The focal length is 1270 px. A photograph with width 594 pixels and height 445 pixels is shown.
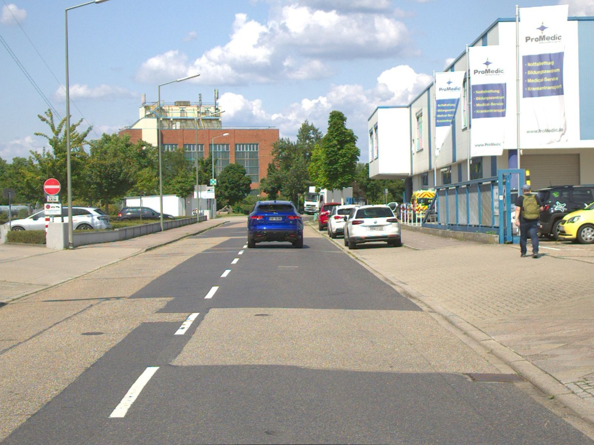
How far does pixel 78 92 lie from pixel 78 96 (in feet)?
0.52

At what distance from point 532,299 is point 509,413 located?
374 inches

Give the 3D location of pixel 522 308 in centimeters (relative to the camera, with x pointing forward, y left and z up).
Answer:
(1840, -326, -124)

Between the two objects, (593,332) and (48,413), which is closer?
(48,413)

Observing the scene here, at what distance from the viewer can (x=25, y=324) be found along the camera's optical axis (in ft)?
60.0

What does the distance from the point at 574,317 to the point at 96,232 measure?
35078 millimetres

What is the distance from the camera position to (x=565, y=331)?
15.2m

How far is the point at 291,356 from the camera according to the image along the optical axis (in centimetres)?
1357

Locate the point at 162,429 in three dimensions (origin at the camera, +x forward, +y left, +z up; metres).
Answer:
(9.01, 0.96, -1.46)

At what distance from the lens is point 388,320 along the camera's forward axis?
1781 cm

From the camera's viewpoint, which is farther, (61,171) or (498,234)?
(61,171)

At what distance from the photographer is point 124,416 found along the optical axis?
9.55m

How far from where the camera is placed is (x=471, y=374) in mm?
12501

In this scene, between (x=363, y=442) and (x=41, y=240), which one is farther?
(x=41, y=240)

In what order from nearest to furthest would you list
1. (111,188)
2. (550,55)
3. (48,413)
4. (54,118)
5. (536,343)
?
1. (48,413)
2. (536,343)
3. (550,55)
4. (54,118)
5. (111,188)

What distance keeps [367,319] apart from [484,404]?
7472 mm

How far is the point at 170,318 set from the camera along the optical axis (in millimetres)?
18238

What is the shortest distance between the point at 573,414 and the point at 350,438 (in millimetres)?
2421

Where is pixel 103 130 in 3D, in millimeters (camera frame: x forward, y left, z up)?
(52455, 7989, 3779)

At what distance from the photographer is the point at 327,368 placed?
12597mm

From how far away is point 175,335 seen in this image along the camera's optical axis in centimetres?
1575

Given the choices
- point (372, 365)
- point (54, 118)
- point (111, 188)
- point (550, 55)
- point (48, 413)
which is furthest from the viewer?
point (111, 188)

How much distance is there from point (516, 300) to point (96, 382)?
9.98 meters
